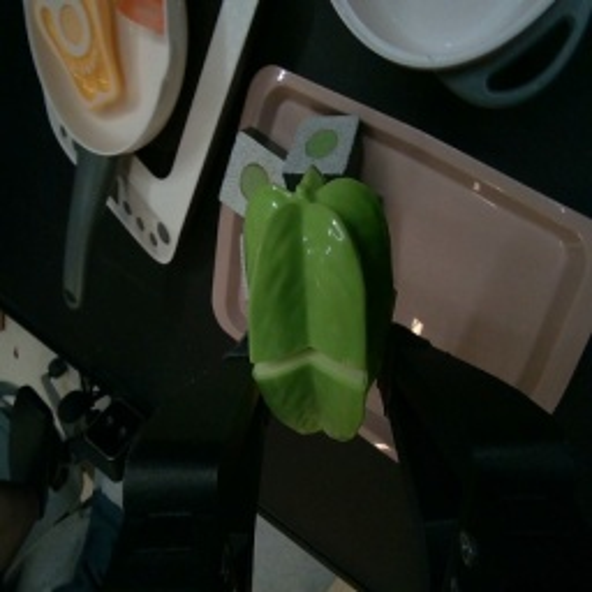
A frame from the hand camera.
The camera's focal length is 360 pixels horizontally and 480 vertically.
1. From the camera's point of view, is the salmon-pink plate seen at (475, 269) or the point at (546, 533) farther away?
the salmon-pink plate seen at (475, 269)
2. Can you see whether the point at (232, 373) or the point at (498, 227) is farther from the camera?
the point at (498, 227)
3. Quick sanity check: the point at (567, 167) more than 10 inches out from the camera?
no
